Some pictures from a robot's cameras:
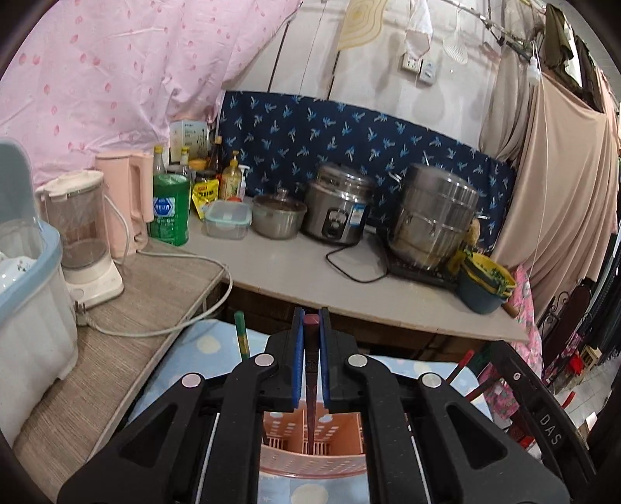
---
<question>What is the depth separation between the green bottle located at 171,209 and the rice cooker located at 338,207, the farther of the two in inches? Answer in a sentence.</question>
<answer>The rice cooker located at 338,207 is 9.2 inches farther back.</answer>
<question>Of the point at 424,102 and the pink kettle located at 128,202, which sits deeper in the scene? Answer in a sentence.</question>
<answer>The point at 424,102 is the more distant one.</answer>
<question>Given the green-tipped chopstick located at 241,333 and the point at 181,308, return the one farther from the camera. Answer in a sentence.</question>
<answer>The point at 181,308 is deeper.</answer>
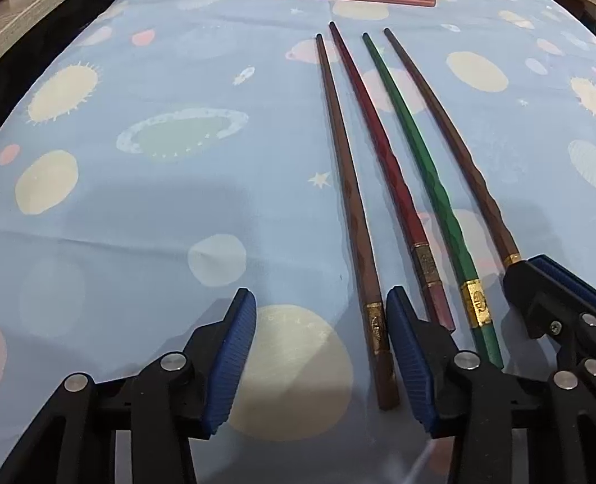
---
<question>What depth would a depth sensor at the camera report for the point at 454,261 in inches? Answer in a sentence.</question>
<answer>The point at 454,261 sits about 5.4 inches away.</answer>
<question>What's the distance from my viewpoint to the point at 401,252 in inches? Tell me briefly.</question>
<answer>Looks like 5.6 inches.</answer>
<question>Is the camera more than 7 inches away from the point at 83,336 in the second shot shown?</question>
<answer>no</answer>
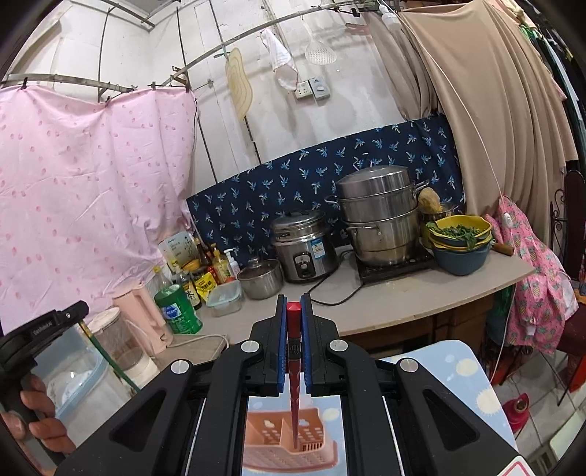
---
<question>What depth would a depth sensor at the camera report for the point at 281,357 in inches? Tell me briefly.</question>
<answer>Maybe 3.0 inches.</answer>
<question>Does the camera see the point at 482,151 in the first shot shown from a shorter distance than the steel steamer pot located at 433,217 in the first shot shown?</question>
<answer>no</answer>
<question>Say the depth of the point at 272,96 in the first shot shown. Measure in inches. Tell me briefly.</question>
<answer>Maybe 34.1 inches.</answer>
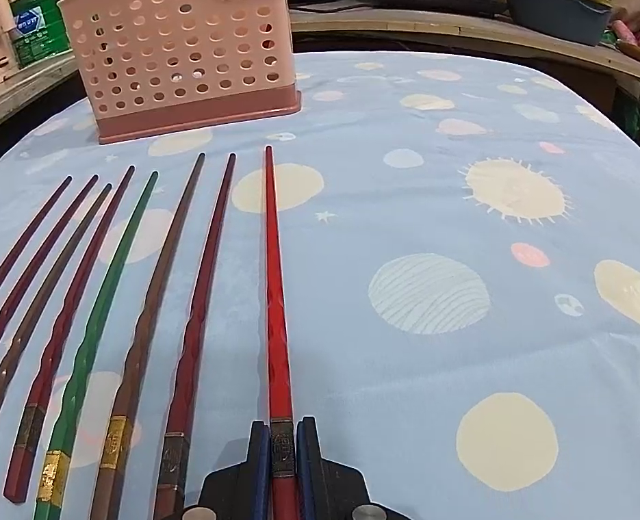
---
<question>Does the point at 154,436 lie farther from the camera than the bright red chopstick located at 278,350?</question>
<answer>no</answer>
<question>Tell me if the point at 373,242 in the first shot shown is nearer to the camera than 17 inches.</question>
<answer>no</answer>
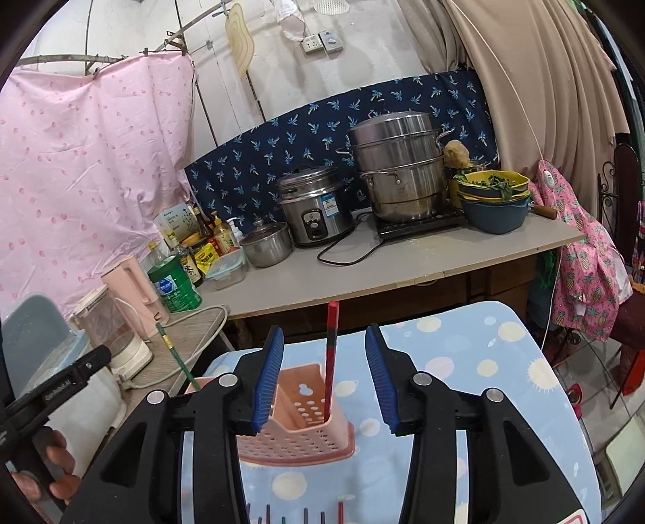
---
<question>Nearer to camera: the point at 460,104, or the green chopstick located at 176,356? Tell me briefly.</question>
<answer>Going with the green chopstick located at 176,356.</answer>
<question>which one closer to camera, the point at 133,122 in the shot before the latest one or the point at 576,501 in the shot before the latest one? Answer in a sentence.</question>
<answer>I'd say the point at 576,501 in the shot before the latest one.</answer>
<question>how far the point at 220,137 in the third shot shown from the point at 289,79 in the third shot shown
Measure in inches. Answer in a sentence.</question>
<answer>It comes to 21.3 inches.</answer>
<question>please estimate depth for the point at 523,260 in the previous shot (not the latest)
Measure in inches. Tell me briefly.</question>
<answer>Roughly 7.1 inches.</answer>
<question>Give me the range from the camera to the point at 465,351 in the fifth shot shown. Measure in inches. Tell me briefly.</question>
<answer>Looks like 13.8 inches.</answer>
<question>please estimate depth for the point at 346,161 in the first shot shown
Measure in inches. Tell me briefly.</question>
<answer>Somewhere near 37.9 inches.</answer>
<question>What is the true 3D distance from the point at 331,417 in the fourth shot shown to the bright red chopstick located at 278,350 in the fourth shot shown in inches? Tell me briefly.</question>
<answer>About 1.2 inches, straight-line.</answer>
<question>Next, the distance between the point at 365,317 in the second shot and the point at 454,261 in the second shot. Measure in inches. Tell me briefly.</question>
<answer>approx 1.8 inches</answer>
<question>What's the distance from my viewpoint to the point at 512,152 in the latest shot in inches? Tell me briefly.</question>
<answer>Approximately 27.8 inches.</answer>
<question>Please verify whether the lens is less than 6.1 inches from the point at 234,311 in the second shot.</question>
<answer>yes</answer>
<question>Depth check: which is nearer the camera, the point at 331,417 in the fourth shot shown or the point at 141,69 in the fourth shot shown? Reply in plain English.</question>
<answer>The point at 331,417 in the fourth shot shown, I think.</answer>
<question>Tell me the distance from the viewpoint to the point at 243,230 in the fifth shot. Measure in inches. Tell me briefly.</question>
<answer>About 47.8 inches from the camera.</answer>
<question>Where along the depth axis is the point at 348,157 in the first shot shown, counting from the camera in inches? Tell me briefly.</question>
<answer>Around 37.5 inches.</answer>
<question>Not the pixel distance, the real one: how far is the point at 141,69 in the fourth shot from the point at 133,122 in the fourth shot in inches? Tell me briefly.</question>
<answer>Around 2.0 inches.</answer>
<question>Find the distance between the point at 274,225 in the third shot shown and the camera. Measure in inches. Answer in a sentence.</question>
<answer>The depth is 35.3 inches.</answer>
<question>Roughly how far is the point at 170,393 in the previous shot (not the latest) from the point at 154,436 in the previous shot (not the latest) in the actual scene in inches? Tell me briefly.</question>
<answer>Roughly 0.7 inches in a straight line.</answer>
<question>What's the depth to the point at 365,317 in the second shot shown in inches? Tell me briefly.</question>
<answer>5.0 inches, roughly.</answer>
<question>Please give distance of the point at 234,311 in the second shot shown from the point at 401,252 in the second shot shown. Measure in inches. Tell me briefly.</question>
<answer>Just about 2.9 inches.</answer>
